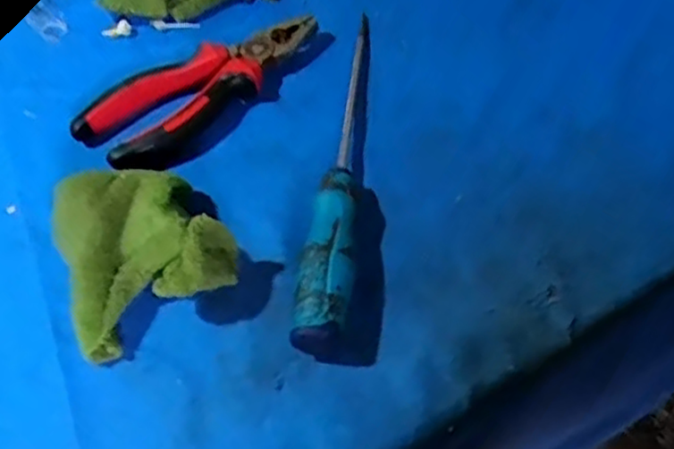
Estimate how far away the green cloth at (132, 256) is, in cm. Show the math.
Edges: (108, 170), (108, 364)
Actual size across the view ≈ 9.9 cm
Apparent size = 364 − 170 = 194 px
Focal length ≈ 700 px
Depth = focal length × actual size / apparent size = 700 × 9.9 / 194 = 35.7 cm
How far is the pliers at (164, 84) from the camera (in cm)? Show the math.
Edges: (117, 169), (311, 15)
Actual size across the view ≈ 15.4 cm
Apparent size = √((311 − 117)² + (169 − 15)²) = 248 px
Depth = focal length × actual size / apparent size = 700 × 15.4 / 248 = 43.5 cm
